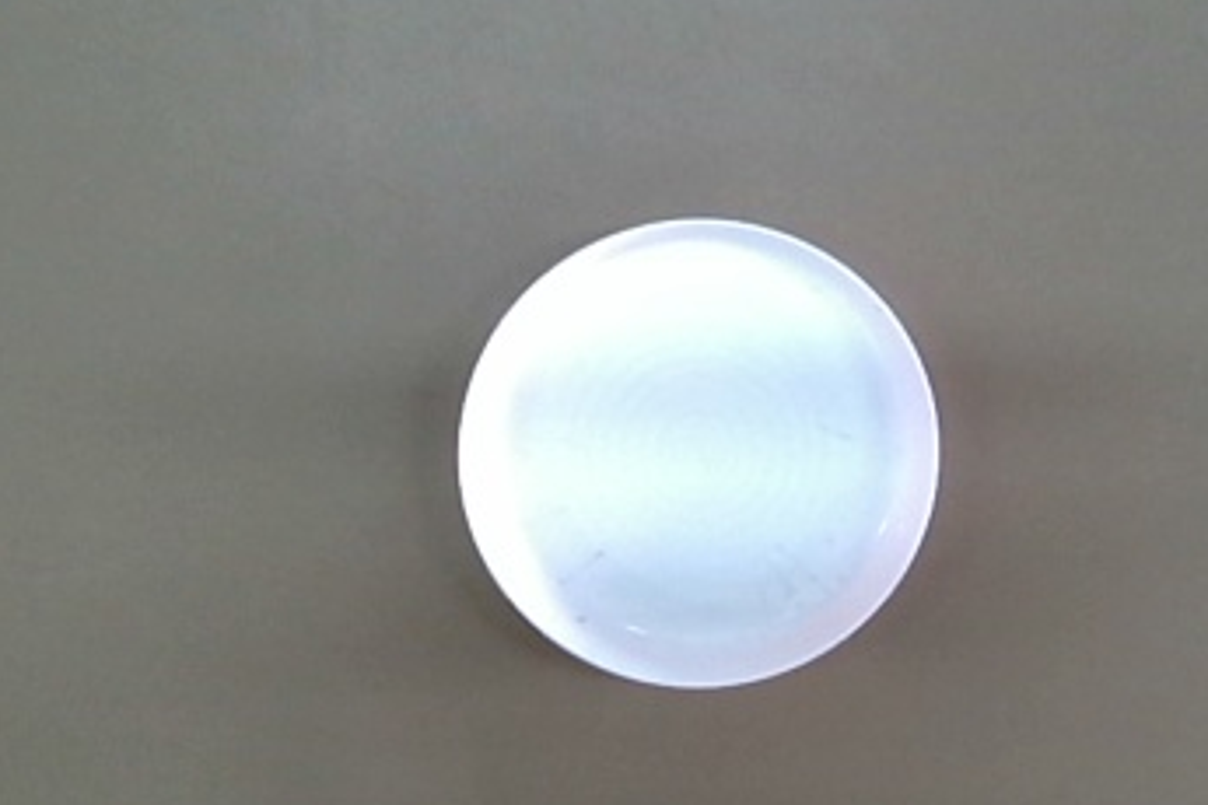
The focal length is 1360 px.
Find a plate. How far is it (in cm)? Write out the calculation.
Location: (702, 421)
Endpoints: (460, 455), (936, 455)
Span in the image = 936 - 460 = 476 px
Actual span ≈ 18.5 cm
Distance from the camera = focal length * actual span / span in the image = 1360 * 18.5 / 476 = 52.9 cm
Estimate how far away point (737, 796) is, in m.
0.572
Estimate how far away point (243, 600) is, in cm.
54.8
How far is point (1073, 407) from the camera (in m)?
0.541
